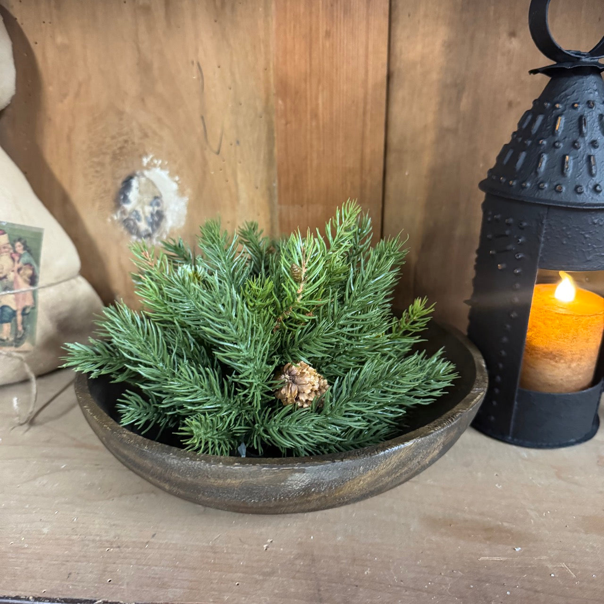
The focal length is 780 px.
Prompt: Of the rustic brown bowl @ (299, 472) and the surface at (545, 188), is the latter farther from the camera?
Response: yep

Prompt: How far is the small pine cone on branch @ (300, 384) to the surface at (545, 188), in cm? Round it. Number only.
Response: 21

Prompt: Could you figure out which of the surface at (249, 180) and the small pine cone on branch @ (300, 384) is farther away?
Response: surface at (249, 180)

